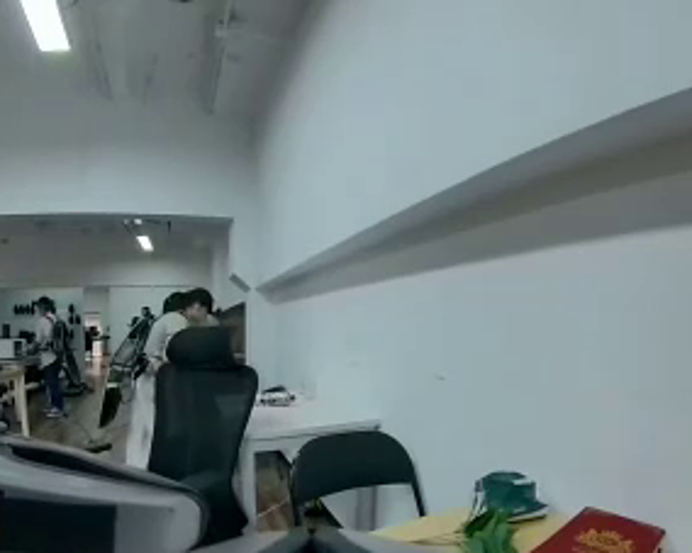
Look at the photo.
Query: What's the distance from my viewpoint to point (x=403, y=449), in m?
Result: 1.21 metres
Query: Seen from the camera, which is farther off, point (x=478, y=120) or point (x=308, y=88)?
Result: Point (x=308, y=88)
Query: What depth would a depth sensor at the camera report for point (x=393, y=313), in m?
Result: 1.43 metres
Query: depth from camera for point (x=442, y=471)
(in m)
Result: 1.07 metres
